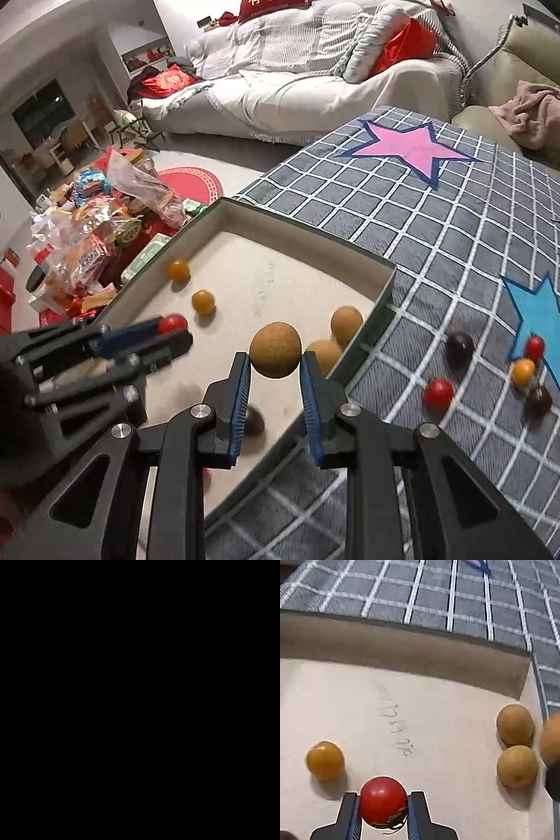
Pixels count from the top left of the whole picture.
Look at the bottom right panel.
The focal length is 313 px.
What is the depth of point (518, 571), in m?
0.36
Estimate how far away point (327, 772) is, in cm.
16.9
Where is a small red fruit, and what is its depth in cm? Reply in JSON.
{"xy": [383, 802], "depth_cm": 11.4}
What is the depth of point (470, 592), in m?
0.31
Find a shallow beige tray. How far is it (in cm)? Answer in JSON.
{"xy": [397, 639], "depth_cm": 22.5}
